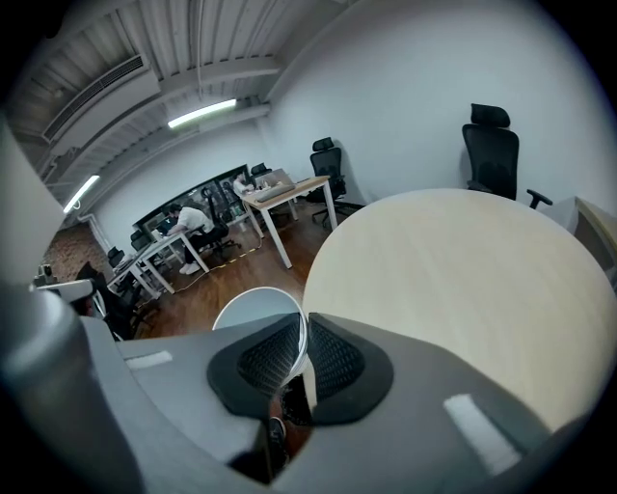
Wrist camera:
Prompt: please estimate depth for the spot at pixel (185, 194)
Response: 8.8 ft

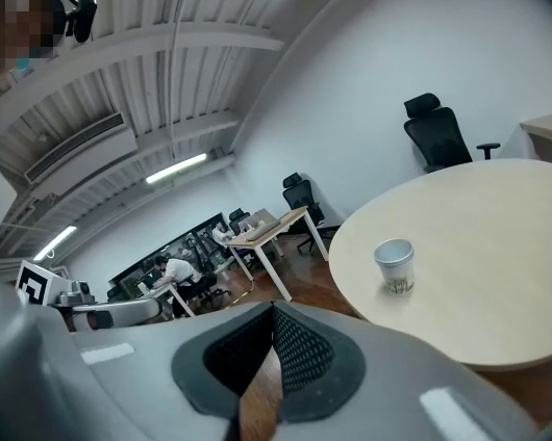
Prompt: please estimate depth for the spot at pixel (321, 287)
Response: 4.5 ft

